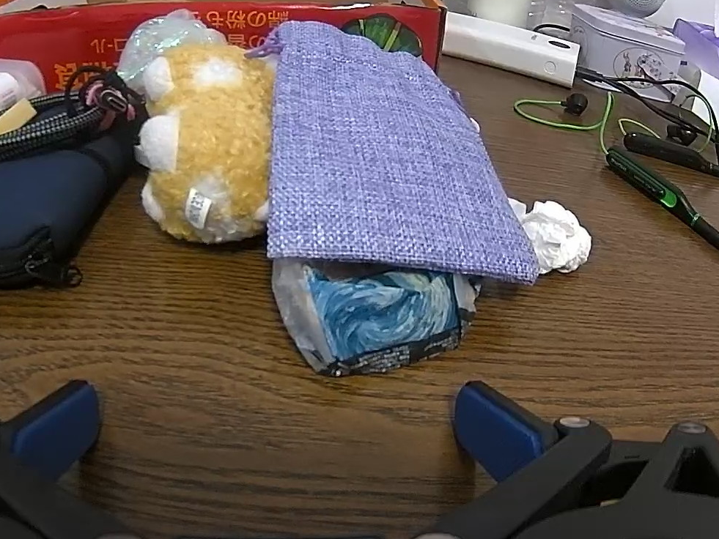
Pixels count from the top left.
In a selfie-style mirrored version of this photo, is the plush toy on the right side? yes
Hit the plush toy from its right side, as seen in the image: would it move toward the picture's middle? no
